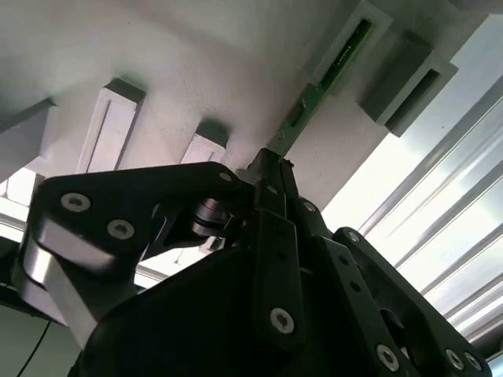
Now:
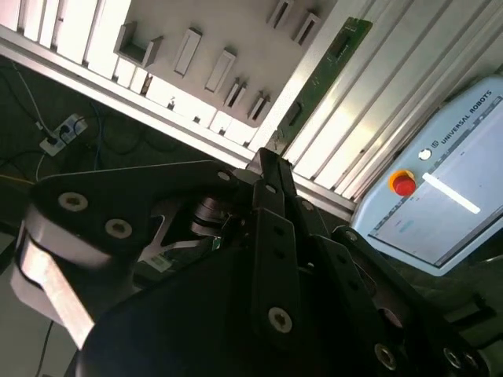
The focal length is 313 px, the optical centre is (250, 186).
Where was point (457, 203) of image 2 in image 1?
out of view
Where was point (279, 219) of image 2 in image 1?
on the gripper
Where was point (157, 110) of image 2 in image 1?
hidden
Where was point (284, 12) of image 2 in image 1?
[357, 50]
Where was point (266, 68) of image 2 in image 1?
[296, 166]
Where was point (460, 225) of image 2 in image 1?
out of view
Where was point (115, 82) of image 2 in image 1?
out of view
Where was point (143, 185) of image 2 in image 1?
on the gripper
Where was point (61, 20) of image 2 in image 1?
out of view
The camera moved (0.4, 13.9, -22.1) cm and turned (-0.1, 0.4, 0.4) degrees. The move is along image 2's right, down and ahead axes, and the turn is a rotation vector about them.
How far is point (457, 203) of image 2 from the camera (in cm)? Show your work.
In image 1: out of view, so can't triangulate
Depth by eye ≈ 48.0 cm
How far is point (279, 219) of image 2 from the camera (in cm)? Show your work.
In image 1: it moves with the camera, so can't triangulate
Depth by eye ≈ 10.2 cm
